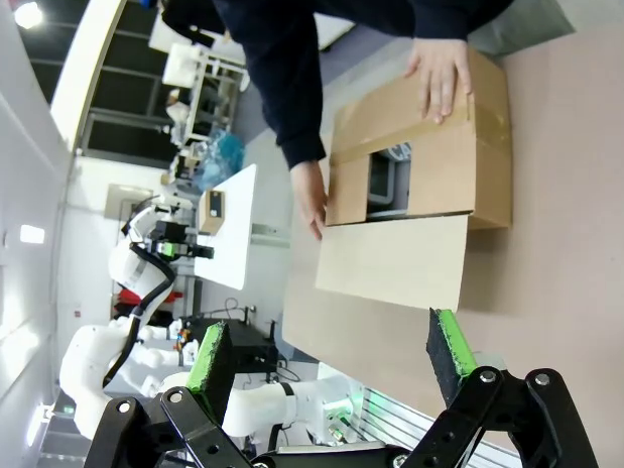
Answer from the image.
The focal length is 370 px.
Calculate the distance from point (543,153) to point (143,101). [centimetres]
585
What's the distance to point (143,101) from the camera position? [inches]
200
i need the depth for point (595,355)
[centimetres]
33
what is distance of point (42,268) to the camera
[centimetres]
363
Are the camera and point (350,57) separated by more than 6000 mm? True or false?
False.
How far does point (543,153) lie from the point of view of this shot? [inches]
17
